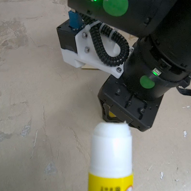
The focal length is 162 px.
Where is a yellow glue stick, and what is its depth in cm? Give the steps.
Pixel: (110, 170)
Opposite edges: (88, 184), (132, 184)
Apparent span = 132 − 88 = 44 px
Physical span ≈ 2.2 cm
Distance = focal length × physical span ÷ apparent span = 162 × 2.2 ÷ 44 = 8.1 cm
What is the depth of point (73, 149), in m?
0.252
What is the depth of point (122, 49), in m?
0.175
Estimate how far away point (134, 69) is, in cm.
16.3
